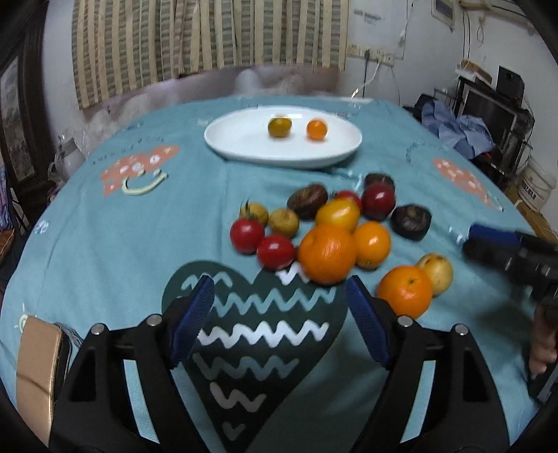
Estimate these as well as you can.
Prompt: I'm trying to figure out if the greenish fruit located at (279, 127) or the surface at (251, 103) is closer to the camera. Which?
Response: The greenish fruit located at (279, 127)

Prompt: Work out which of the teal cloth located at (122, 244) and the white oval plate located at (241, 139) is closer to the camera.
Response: The teal cloth

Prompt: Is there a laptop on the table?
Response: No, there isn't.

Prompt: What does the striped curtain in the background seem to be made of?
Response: It seems to be made of fabric.

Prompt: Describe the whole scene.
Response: A table with a patterned covering holds a loose cluster of round fruits or vegetables in red, orange, green and dark colours, with a white dish behind them. Black gripper fingers reach in from the near edge, and another dark gripper shows at the right. Chairs and a striped curtain are in the background.

